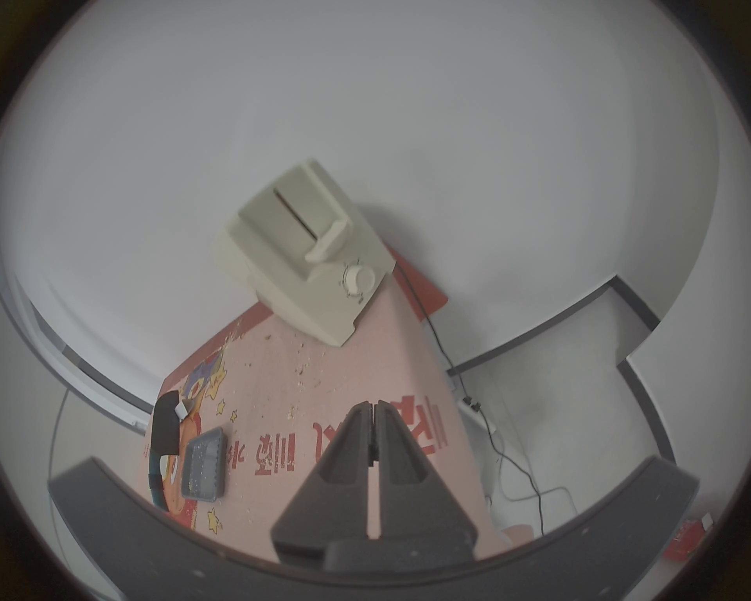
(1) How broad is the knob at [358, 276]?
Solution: Approximately 1.2 inches
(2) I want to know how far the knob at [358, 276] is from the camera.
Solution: Approximately 7.4 inches
